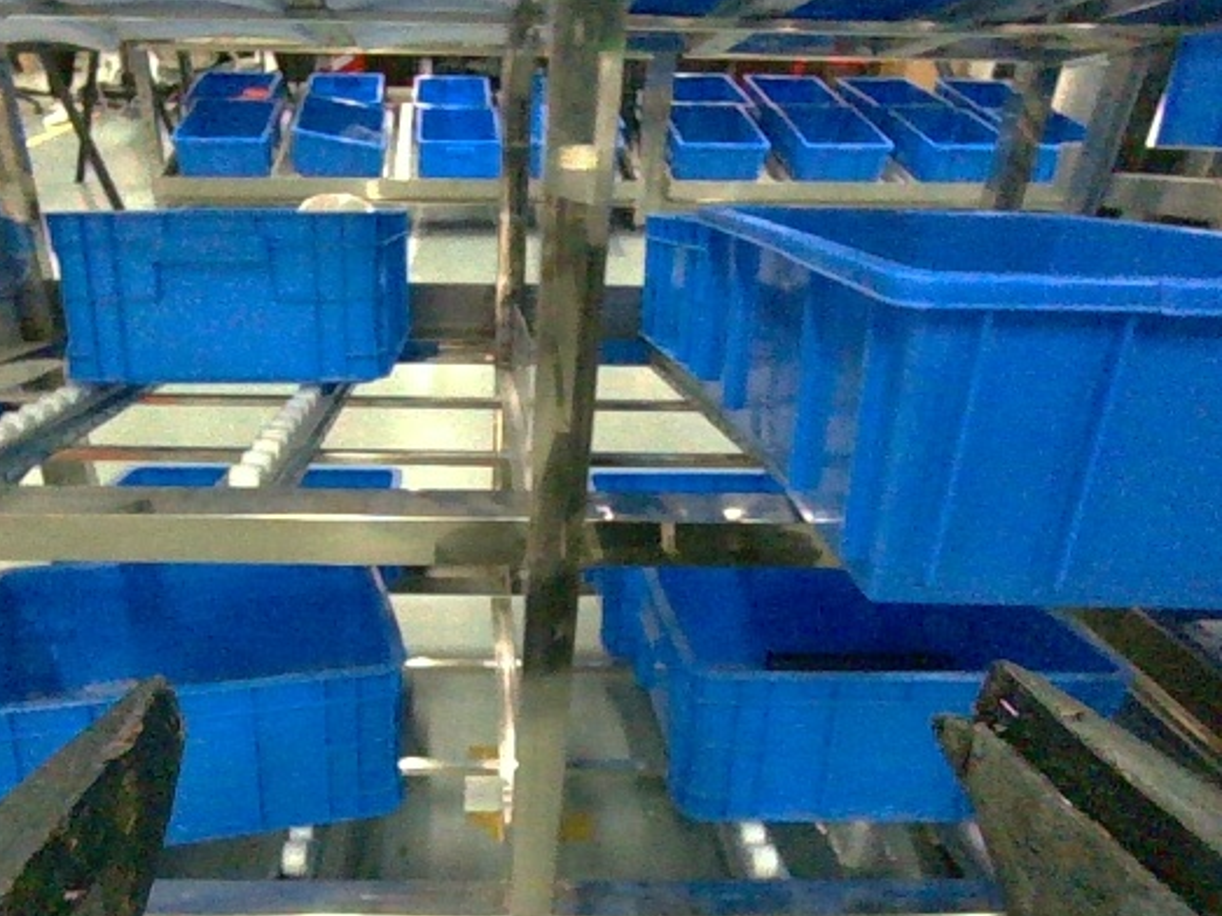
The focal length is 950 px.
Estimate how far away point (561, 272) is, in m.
0.562
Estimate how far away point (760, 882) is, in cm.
87.0
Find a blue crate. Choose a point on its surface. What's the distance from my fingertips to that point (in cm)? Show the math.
Where the fingertips would meet: at (580, 711), depth ≈ 10.0 cm
Blue crate: at (185, 295), depth ≈ 85.9 cm
Ahead = object depth - fingertip depth = 85.9 - 10.0 = 75.9 cm
Right of the fingertips ≈ -29.3 cm
Down from the fingertips ≈ -20.7 cm
Total distance = √(ahead² + right² + down²) = √(75.9² + (-29.3)² + (-20.7)²) = 84.0 cm
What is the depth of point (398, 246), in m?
1.005
